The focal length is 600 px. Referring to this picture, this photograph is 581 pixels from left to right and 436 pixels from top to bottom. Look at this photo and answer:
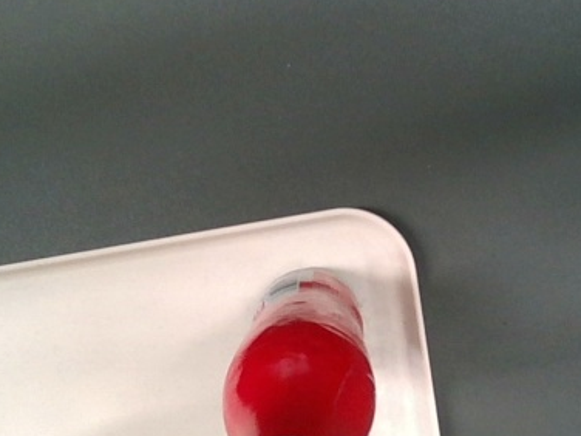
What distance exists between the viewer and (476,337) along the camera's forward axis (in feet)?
0.972

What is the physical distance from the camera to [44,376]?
1.041 feet

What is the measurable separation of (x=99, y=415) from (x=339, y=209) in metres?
0.168

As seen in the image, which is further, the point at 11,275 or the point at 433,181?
the point at 11,275

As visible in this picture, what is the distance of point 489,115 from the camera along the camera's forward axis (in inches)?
11.49

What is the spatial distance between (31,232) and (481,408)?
252 mm

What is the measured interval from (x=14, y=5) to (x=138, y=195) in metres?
0.111

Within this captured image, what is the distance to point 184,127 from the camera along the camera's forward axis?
12.07 inches

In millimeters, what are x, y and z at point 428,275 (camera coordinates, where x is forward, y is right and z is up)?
(298, 70, -30)

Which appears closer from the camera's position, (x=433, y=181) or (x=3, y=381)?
(x=433, y=181)

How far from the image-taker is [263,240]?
0.993 feet

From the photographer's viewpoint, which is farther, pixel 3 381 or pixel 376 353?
pixel 3 381

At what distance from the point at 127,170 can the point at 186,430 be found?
13.9 centimetres

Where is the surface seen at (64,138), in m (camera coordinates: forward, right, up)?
(0.313, -0.115, 0.040)

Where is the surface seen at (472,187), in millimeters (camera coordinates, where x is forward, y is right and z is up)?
(294, 90, 15)

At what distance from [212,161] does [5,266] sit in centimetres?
12.3

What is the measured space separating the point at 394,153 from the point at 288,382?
16.0 centimetres

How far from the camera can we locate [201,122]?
30.6cm

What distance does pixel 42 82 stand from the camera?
313mm

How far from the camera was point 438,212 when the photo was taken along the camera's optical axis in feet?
0.972

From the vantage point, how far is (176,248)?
30.8 cm
